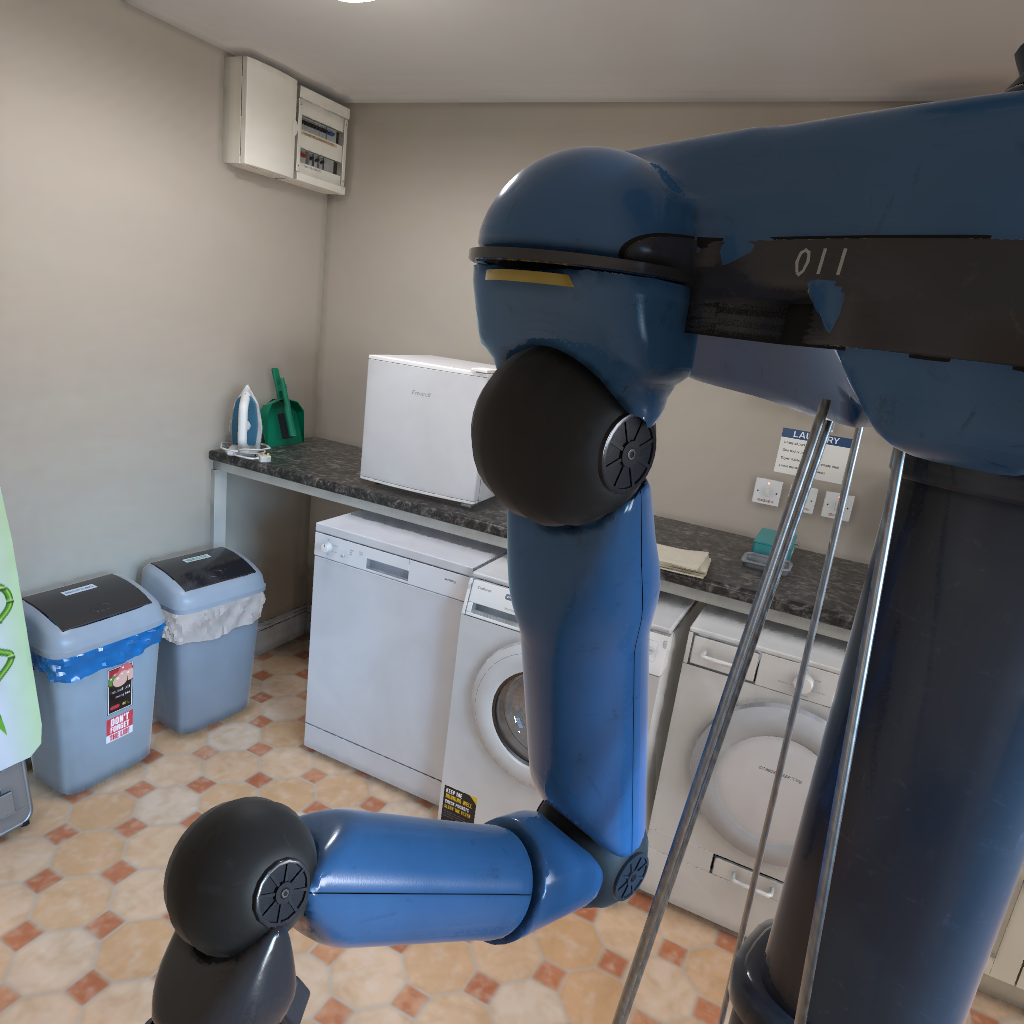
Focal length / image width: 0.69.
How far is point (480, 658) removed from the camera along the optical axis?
2.10 m

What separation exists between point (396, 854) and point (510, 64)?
7.697ft

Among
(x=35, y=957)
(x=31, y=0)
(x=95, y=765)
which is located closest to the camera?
(x=35, y=957)

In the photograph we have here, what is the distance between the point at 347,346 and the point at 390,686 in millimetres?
1485

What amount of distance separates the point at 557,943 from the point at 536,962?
0.287 feet

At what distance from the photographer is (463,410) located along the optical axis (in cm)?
227.4

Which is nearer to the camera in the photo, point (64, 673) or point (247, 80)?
point (64, 673)

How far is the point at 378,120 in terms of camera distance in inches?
110.54

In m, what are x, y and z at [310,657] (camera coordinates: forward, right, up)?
(2.493, -0.695, -0.502)

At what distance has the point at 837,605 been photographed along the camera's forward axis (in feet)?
6.21

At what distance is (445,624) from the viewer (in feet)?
7.27

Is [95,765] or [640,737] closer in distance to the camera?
[640,737]

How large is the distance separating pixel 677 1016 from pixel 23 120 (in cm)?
283.0

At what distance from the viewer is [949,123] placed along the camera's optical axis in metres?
0.29

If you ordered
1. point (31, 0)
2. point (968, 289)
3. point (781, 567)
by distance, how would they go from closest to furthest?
1. point (968, 289)
2. point (781, 567)
3. point (31, 0)

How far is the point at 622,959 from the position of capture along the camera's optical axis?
189.1 centimetres

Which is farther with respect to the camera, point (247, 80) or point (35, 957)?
point (247, 80)

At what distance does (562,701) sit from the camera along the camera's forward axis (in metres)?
0.50

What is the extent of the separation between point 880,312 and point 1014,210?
5.4cm

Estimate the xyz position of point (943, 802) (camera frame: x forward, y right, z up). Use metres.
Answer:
(0.467, 0.279, -0.188)

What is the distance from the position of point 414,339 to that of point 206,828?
2.70 m

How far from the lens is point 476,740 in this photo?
2.16m

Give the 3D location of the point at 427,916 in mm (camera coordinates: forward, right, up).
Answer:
(434, -51, -243)
